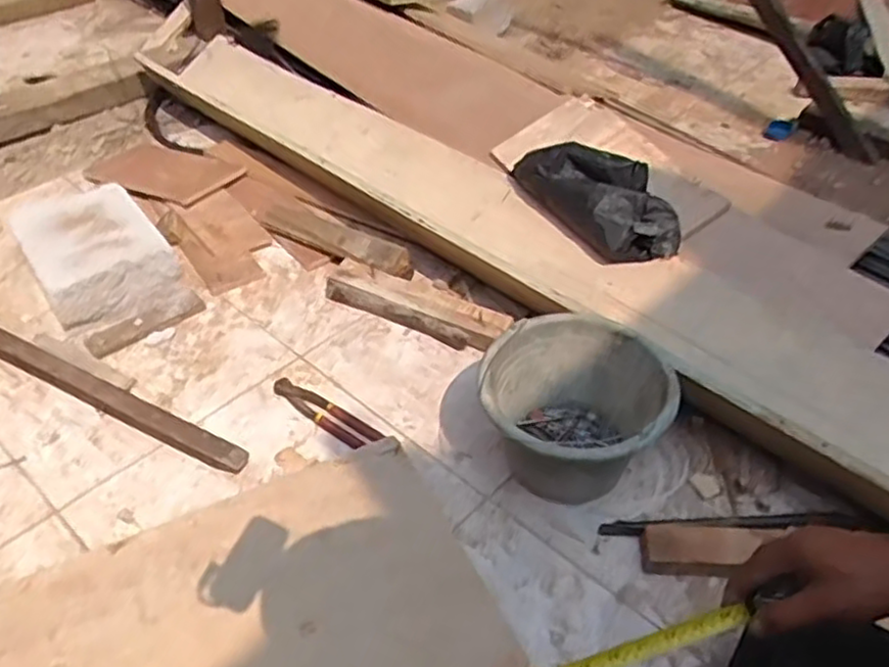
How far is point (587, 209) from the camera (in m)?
1.210
